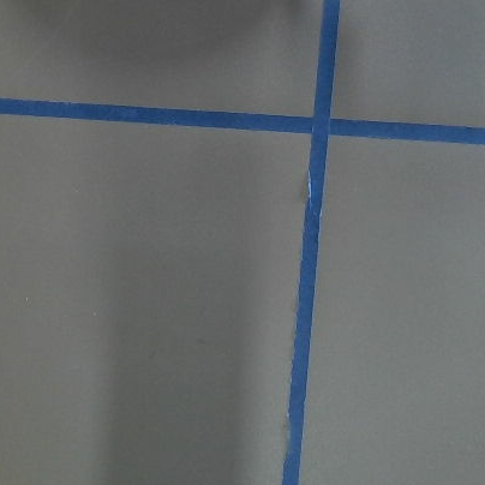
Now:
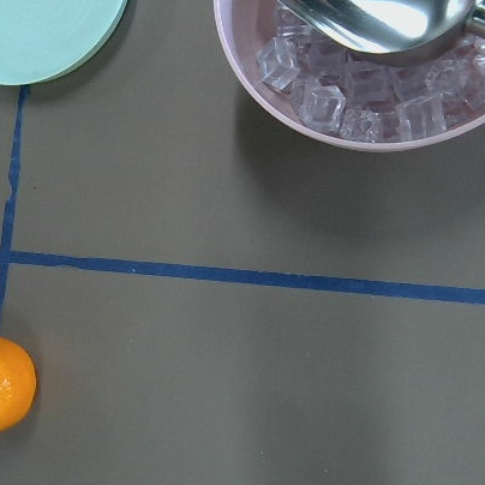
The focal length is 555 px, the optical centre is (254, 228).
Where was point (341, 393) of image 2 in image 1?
[111, 231]
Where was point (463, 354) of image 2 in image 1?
[239, 184]
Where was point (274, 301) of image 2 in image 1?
[40, 133]
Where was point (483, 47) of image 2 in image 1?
out of view
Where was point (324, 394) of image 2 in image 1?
[94, 233]
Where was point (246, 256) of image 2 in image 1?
[9, 83]
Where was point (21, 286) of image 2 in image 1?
out of view
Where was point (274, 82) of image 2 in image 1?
out of view
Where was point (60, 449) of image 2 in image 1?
out of view
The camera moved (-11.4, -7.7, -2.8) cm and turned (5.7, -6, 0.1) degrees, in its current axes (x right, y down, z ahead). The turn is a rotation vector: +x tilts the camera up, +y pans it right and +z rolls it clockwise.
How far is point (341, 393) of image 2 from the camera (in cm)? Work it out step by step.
Same point in image 1: (111, 231)
Lens distortion: small
Corrected for the turn = (111, 231) rotated by (-5.7, 6, -0.1) degrees = (171, 286)
Disparity in x = 171 - 341 = -170 px
Pixels from centre = 171 - 254 = -83 px
Depth = (focal length * move right - pixels from centre * move ahead) / disparity = (555 * (-11.4) - (-83) * (-2.8)) / (-170) = (-6327 - 232.4) / (-170) = -6559.4 / (-170) = 38.6 cm
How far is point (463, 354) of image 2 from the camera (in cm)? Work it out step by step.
Same point in image 1: (239, 184)
Lens distortion: small
Corrected for the turn = (239, 184) rotated by (-5.7, 6, -0.1) degrees = (297, 239)
Disparity in x = 297 - 463 = -166 px
Pixels from centre = 297 - 254 = 43 px
Depth = (focal length * move right - pixels from centre * move ahead) / disparity = (555 * (-11.4) - 43 * (-2.8)) / (-166) = (-6327 - (-120.4)) / (-166) = -6206.6 / (-166) = 37.4 cm
